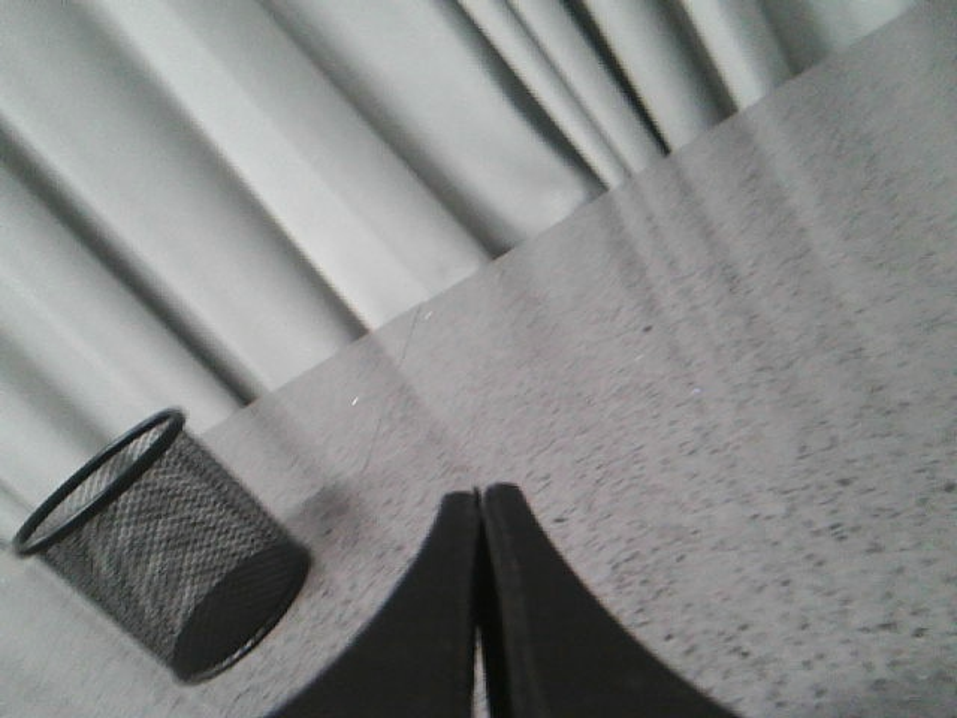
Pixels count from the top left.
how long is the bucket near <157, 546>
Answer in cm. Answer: Around 12.6 cm long.
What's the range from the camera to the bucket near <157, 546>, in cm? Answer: About 31.0 cm.
